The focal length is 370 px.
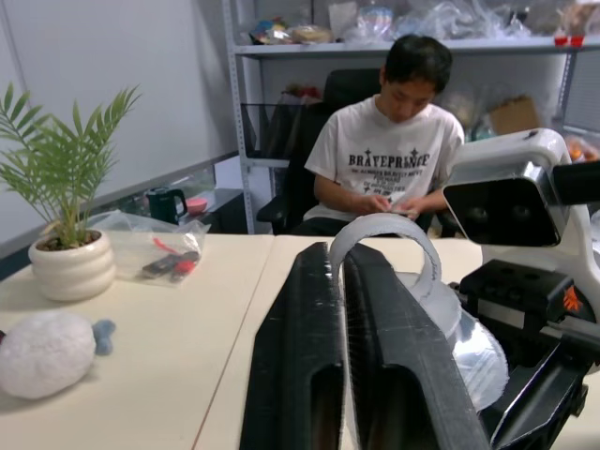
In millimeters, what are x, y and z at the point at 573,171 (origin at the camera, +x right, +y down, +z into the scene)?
(102, -21, 137)

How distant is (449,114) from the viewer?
1.096 metres

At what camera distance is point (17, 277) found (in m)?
0.548

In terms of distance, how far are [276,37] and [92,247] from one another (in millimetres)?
1319

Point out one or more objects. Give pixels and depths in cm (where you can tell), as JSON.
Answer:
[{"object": "person", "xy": [389, 160], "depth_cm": 115.0}, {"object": "plunger ring", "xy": [383, 226]}]

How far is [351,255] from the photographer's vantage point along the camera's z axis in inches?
3.43

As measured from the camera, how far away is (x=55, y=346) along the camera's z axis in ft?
1.075

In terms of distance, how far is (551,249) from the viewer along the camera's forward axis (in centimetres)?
16.0

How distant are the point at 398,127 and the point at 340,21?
676mm

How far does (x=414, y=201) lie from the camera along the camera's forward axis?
1.139m

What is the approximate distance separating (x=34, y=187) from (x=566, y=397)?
529 millimetres

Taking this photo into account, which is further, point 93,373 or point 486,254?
point 93,373

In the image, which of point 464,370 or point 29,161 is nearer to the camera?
point 464,370

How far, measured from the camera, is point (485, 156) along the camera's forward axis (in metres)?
0.152

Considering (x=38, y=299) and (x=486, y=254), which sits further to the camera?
(x=38, y=299)

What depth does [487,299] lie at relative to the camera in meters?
0.154

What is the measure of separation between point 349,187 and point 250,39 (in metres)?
0.873

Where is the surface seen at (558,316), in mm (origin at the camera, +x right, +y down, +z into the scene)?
(100, 35, 141)
